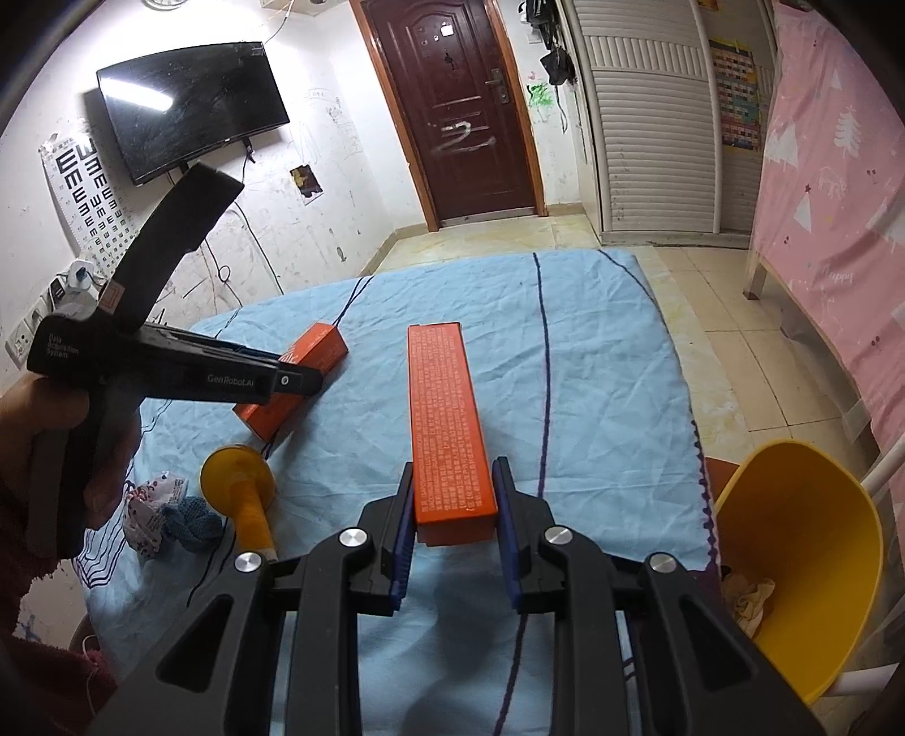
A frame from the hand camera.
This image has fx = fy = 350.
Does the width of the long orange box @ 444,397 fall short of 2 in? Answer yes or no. yes
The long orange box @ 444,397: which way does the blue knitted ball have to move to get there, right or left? right
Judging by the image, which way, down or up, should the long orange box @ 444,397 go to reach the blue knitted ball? down
